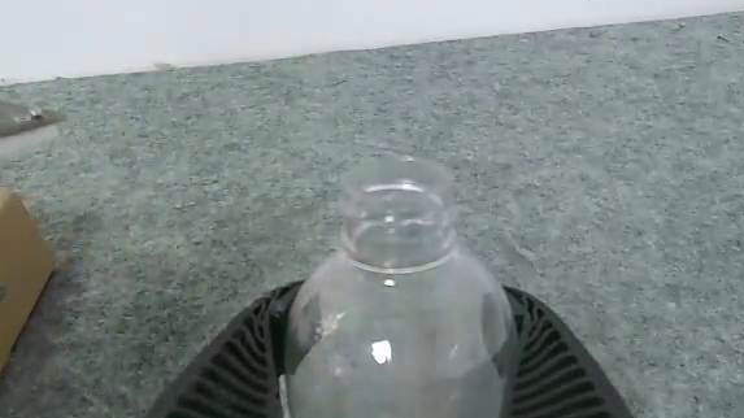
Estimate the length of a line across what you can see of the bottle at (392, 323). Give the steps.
Real size: about 4.3 cm
Endpoints: (288, 323), (512, 323)
Size in pixels = 512 - 288 = 224 px
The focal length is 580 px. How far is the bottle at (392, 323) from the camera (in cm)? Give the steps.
Depth = focal length * real size / size in pixels = 580 * 4.3 / 224 = 11.1 cm
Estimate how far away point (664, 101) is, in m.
0.399
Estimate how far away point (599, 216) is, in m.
0.327
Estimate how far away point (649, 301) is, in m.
0.289
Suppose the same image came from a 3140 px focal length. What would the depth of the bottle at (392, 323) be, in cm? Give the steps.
Depth = focal length * real size / size in pixels = 3140 * 4.3 / 224 = 60.3 cm
